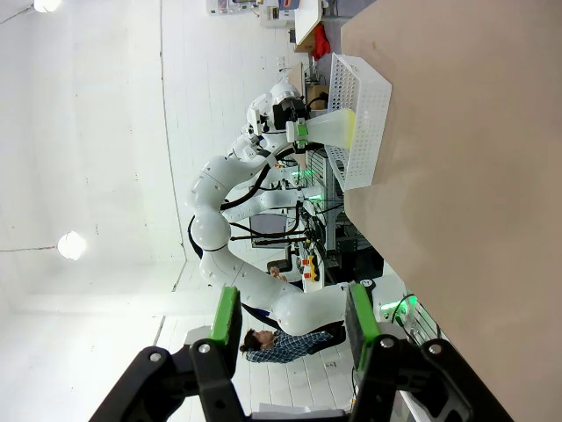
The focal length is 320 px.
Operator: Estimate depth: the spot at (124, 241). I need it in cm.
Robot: 434.9 cm.
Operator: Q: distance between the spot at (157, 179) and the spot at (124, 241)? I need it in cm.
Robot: 108.9 cm.
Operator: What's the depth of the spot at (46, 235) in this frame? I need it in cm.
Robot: 397.4 cm.
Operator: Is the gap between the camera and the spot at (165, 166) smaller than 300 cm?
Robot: No.
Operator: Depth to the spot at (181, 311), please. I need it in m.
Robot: 3.635 m.
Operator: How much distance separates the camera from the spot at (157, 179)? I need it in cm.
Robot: 421.4 cm.
